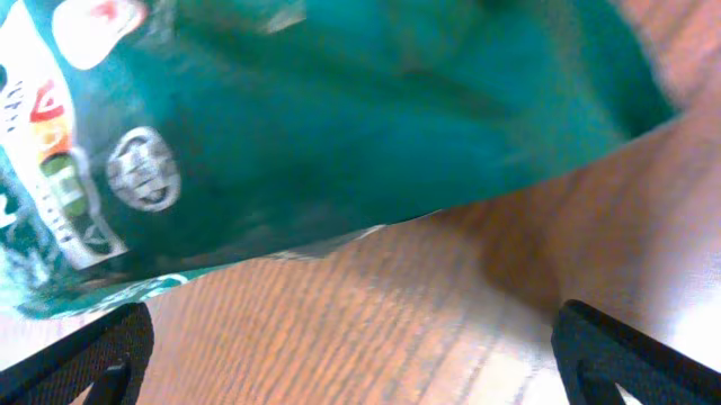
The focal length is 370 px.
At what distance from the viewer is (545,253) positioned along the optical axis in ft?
0.33

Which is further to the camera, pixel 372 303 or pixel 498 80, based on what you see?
pixel 372 303

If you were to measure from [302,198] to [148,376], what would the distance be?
0.06 metres

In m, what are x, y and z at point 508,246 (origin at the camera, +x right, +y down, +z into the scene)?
(0.043, 0.013, 0.104)

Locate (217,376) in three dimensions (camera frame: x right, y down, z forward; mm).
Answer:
(-67, 85, 175)

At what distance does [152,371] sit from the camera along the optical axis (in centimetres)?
7.9

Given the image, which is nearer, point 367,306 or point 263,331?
point 367,306

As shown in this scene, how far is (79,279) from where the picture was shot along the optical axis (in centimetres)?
7.4

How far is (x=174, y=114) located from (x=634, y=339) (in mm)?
97

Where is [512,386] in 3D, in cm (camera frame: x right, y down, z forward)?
(4.6, 5.6, 10.9)

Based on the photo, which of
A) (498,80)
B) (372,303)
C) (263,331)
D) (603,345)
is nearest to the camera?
(498,80)

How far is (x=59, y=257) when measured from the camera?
0.07m

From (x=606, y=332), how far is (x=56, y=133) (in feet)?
0.37

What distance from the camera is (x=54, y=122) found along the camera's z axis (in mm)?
61

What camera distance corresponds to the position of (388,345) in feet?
0.42

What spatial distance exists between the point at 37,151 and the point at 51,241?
0.058ft

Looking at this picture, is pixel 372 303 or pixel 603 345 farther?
pixel 372 303

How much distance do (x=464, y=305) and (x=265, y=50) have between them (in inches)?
3.65

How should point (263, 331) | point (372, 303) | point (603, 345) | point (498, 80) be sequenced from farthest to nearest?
point (263, 331) > point (372, 303) > point (603, 345) > point (498, 80)

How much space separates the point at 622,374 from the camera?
0.07 meters

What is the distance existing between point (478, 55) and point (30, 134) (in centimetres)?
7.5

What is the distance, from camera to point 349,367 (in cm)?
13.6

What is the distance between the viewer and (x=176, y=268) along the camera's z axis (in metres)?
0.07
